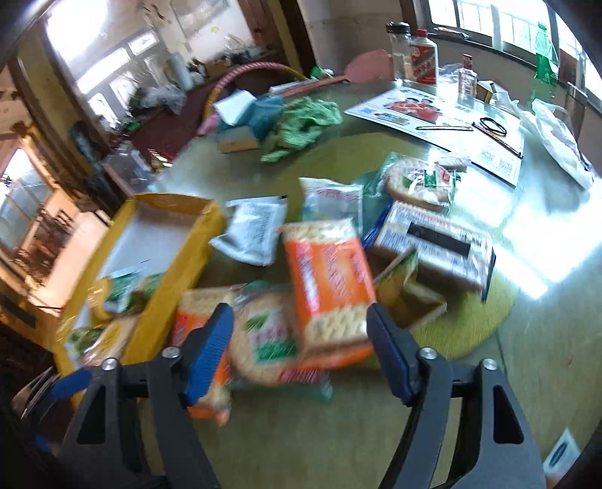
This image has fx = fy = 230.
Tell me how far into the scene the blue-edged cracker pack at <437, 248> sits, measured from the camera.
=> 16.2 cm.
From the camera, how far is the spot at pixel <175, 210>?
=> 29.5 cm.
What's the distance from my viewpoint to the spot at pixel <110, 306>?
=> 21.2 cm.
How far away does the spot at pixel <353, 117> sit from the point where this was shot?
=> 35.3 cm.
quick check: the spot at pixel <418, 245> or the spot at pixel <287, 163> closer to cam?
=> The spot at pixel <418, 245>.
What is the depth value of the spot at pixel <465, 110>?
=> 31.0 cm.
